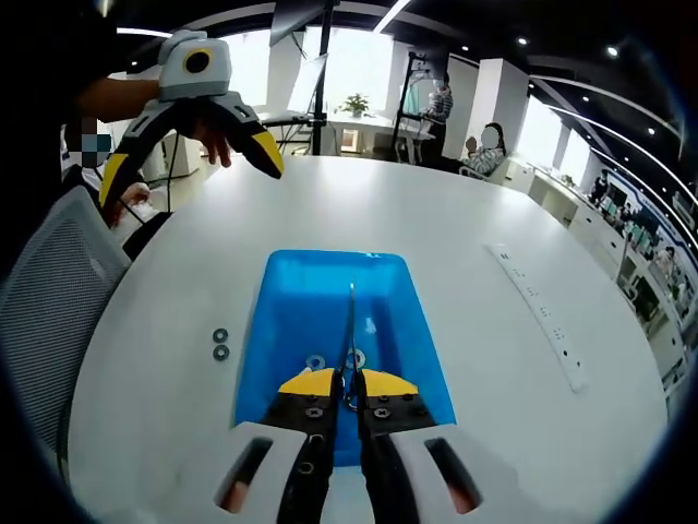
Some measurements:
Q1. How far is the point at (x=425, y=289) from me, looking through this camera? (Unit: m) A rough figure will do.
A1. 0.26 m.

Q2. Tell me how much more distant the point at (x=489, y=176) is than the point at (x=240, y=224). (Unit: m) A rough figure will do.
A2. 1.38 m.

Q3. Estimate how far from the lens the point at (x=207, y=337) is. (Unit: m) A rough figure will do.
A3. 0.17 m.

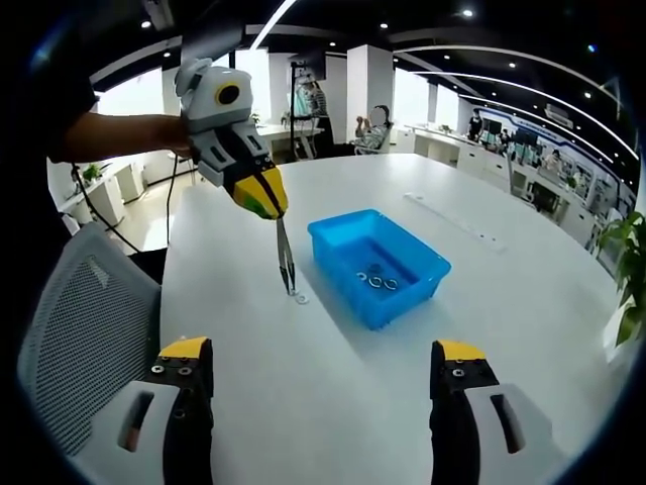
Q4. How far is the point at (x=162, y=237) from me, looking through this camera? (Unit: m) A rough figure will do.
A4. 1.65 m.

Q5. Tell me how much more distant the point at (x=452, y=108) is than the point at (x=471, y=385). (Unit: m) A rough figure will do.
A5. 4.14 m.

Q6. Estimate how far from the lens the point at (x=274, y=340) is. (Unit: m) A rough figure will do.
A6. 0.21 m.

